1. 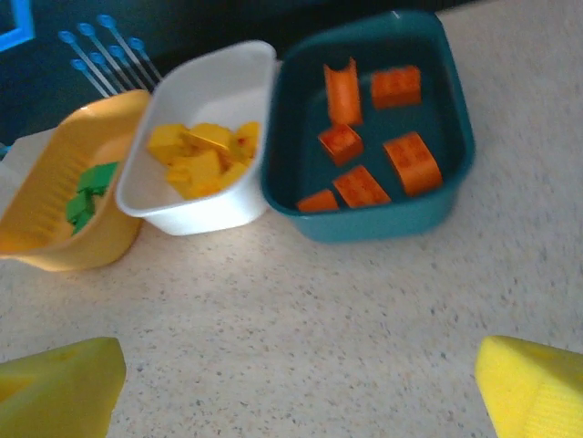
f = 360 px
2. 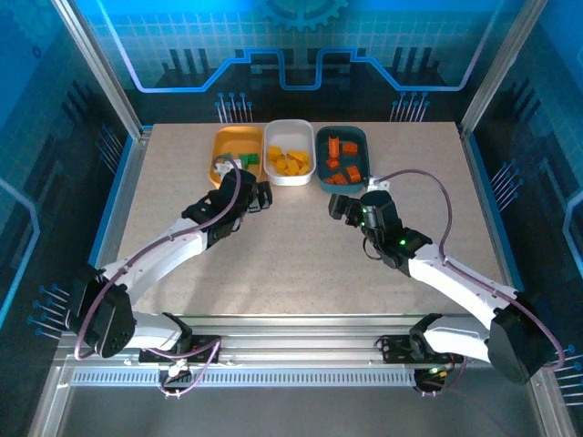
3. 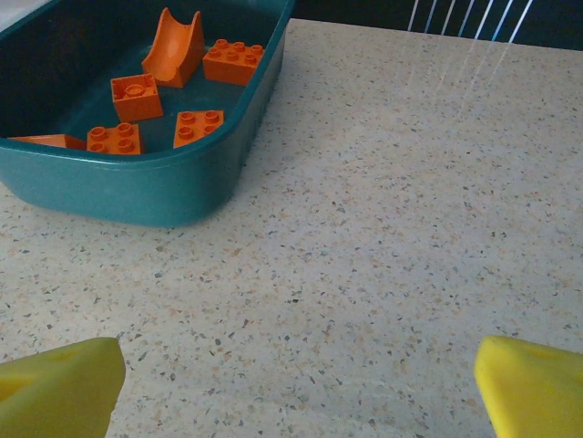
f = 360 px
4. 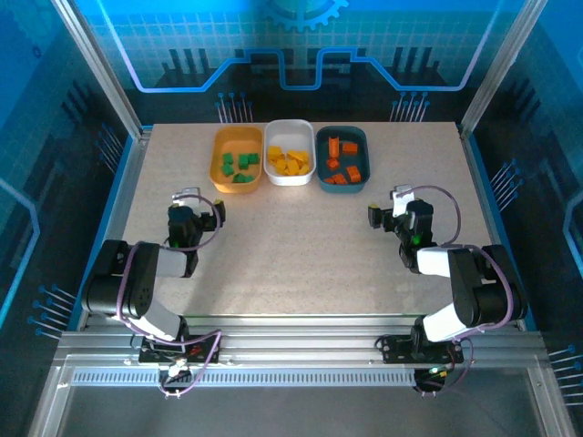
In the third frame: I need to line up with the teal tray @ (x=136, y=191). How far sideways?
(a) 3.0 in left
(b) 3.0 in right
a
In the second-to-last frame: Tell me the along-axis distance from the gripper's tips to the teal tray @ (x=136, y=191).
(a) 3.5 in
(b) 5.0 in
a
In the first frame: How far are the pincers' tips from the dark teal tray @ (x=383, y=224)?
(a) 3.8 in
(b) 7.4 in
b
